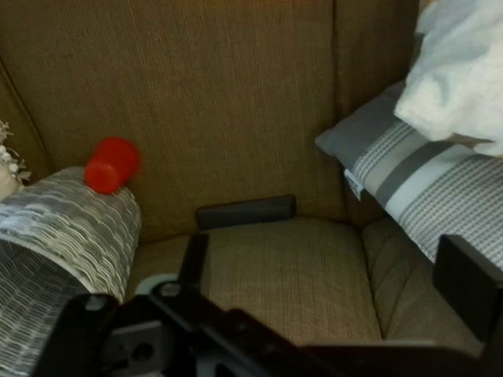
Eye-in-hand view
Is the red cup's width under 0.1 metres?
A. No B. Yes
B
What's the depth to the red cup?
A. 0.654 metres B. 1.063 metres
A
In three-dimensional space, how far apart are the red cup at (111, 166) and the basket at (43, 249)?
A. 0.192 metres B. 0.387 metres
A
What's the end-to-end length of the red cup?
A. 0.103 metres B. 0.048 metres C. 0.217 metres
A
